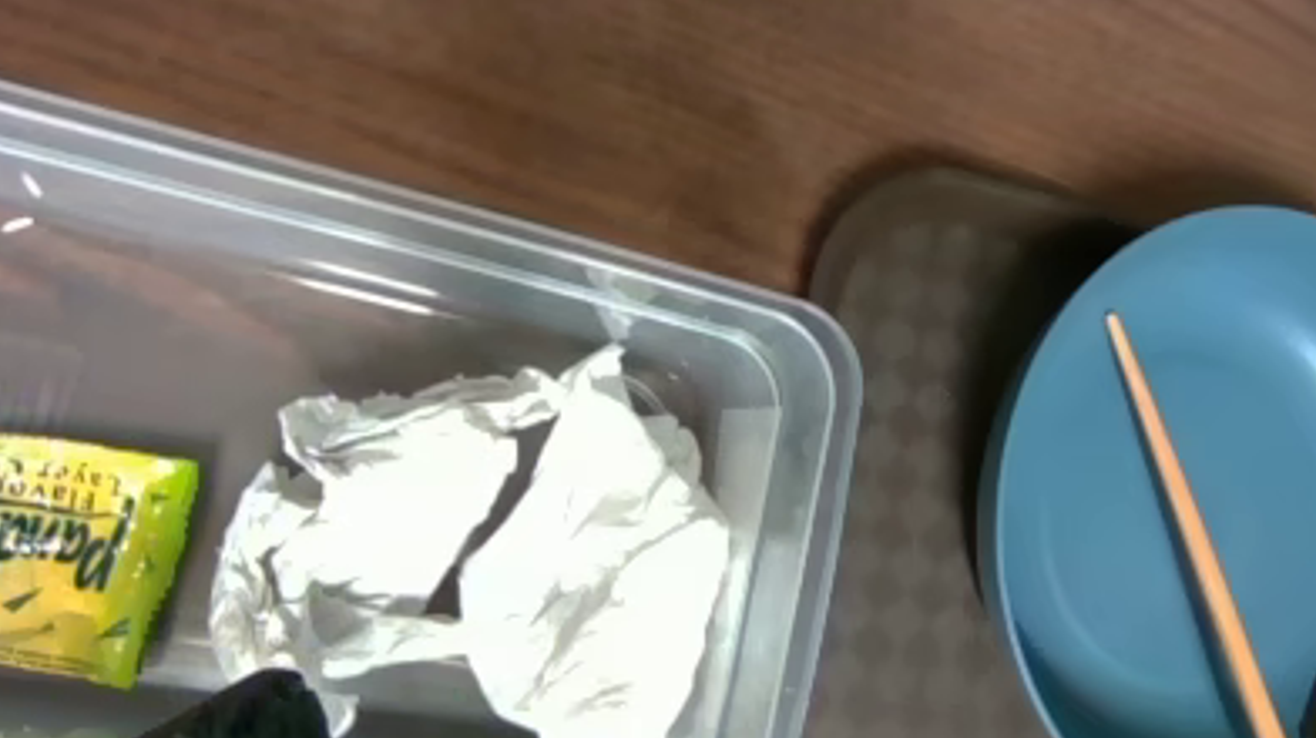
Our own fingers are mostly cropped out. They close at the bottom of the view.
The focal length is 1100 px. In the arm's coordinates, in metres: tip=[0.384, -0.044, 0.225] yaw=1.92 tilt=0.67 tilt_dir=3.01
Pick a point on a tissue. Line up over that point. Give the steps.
Tissue: at (538, 558)
Where the gripper would land: (535, 561)
Error right in the image ≈ 0.001 m
Error up in the image ≈ 0.001 m
Image right, in the arm's axes = (cos(yaw), sin(yaw)) = (cos(1.92), sin(1.92)) = (-0.342, 0.940)
Image up, in the arm's axes = (-sin(yaw), cos(yaw)) = (-0.940, -0.342)
Move = error right · image right + error up · image up = 0.001 · (-0.342, 0.940) + 0.001 · (-0.940, -0.342) = (-0.001, 0.001) m
New position = tip + move = (0.384, -0.044) + (-0.001, 0.001) = (0.383, -0.043) m
Distance to move = √((-0.001)² + 0.001²) = 0.001 m
Already lined up (within 0.02 m)? 0.001 < 0.02, so yes
